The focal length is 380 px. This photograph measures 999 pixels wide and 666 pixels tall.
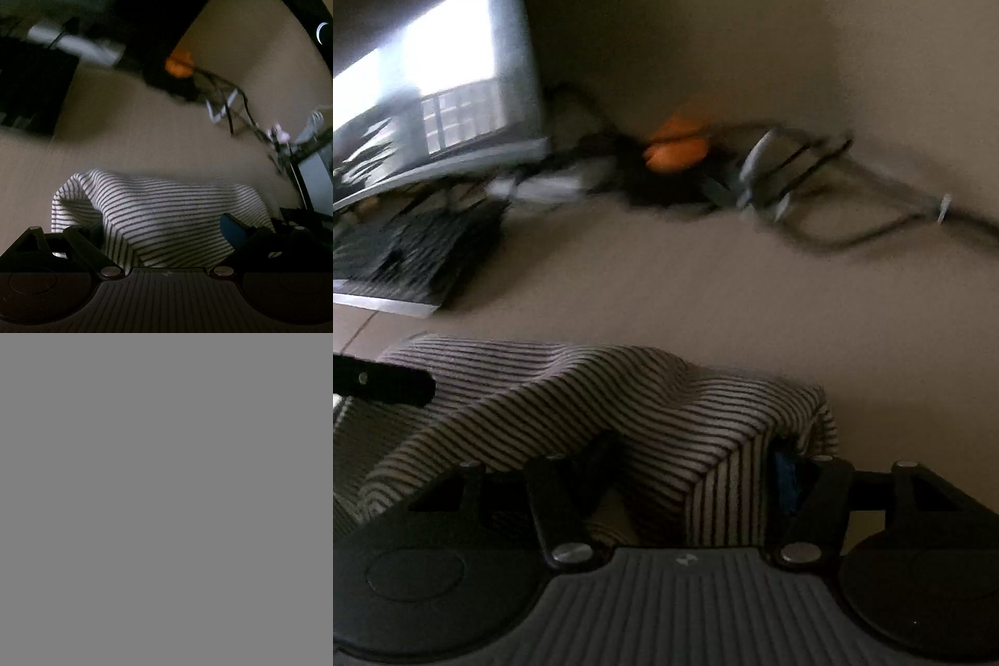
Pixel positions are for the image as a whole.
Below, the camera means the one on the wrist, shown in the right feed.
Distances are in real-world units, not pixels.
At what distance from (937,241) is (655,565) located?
31.1 cm

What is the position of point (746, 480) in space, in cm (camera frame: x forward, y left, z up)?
(10.6, -2.3, -4.3)

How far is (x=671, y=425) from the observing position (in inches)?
4.88

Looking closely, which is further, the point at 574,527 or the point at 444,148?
the point at 444,148

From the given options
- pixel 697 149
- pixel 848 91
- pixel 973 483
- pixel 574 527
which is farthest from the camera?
pixel 697 149

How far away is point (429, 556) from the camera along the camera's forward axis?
0.048 m

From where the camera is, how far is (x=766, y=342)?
228 mm

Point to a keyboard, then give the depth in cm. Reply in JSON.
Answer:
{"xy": [401, 262], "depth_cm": 34.7}

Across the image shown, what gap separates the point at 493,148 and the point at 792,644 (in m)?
0.371

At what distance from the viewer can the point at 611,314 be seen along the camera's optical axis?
10.64 inches

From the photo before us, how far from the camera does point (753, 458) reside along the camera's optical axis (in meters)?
0.109

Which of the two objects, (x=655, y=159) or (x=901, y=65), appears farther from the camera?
(x=655, y=159)

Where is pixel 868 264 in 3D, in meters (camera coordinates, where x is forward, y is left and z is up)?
(0.251, -0.145, 0.051)

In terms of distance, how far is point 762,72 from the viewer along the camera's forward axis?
10.54 inches

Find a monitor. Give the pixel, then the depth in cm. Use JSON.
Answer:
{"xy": [421, 101], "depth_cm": 28.9}

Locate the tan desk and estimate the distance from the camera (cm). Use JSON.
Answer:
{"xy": [682, 288], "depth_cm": 27.3}

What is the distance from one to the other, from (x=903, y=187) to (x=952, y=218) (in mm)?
53

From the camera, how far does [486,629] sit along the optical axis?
37mm

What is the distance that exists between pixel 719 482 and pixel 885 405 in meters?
0.128

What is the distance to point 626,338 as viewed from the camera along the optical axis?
252 millimetres
